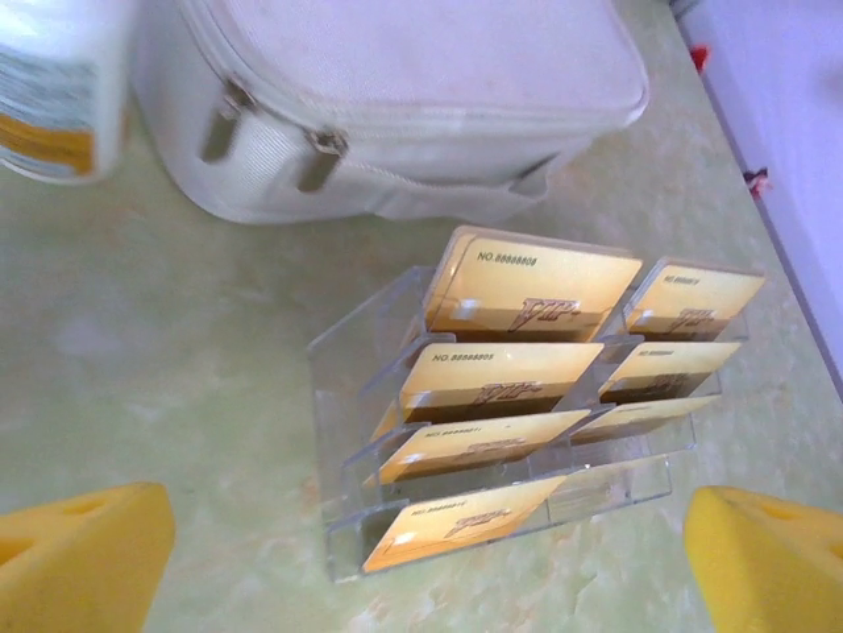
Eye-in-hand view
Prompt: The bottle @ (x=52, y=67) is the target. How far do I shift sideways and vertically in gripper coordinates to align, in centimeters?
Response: Left by 11.4 cm, up by 6.2 cm

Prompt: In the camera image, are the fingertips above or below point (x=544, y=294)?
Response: Below

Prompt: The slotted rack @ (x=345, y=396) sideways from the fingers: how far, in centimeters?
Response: Left by 3.9 cm

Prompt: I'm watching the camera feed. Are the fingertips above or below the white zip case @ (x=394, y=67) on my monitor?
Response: Below

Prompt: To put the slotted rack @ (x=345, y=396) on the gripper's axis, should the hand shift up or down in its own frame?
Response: Down

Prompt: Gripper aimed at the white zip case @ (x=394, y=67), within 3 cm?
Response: No

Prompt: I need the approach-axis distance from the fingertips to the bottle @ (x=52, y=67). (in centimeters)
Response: Around 10.0 cm

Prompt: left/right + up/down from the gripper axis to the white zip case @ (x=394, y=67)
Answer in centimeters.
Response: Left by 1.4 cm, up by 5.9 cm

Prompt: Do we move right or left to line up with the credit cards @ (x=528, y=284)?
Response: Right

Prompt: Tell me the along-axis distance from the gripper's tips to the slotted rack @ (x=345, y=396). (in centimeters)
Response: Around 12.4 cm

